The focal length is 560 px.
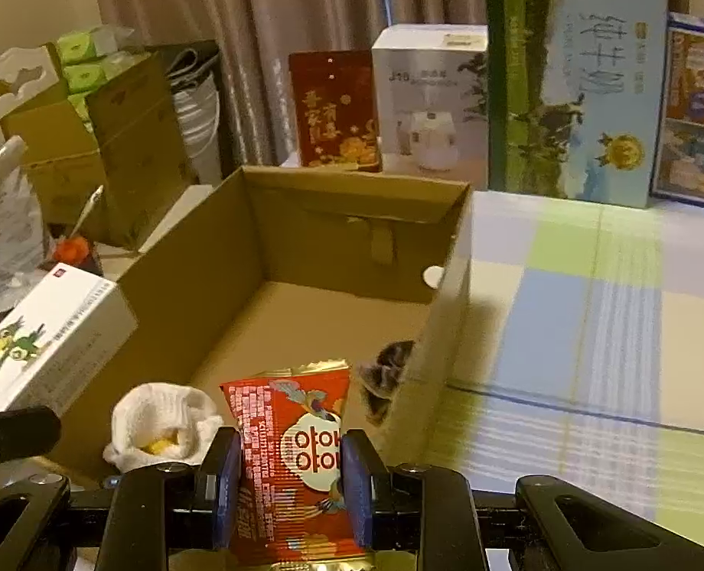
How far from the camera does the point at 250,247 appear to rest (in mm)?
548

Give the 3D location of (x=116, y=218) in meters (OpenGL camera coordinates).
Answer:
(-0.530, 0.157, -1.218)

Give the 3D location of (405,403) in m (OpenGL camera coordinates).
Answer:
(0.027, -0.058, -0.280)

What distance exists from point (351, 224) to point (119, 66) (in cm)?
113.3

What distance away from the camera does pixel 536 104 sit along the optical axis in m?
0.610

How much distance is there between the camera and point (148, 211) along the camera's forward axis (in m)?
1.348

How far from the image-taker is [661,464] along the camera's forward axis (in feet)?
1.197

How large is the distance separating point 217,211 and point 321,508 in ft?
1.278

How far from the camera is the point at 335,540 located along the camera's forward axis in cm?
12.9

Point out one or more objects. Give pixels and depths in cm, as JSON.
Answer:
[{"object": "white sock", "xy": [162, 427], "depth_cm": 34.9}, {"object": "checked tablecloth", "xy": [637, 328], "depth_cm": 48.2}, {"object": "red snack packet", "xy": [296, 450], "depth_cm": 13.8}, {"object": "cardboard box", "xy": [170, 297], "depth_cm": 43.6}]

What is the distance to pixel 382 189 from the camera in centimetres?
47.2

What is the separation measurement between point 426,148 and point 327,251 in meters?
0.239

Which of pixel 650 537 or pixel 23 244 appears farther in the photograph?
pixel 23 244

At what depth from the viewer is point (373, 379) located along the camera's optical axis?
414 mm

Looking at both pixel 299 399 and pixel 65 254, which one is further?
pixel 65 254

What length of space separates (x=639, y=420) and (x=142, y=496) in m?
0.416

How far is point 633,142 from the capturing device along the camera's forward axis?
1.957ft

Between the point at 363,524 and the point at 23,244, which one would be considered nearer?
the point at 363,524
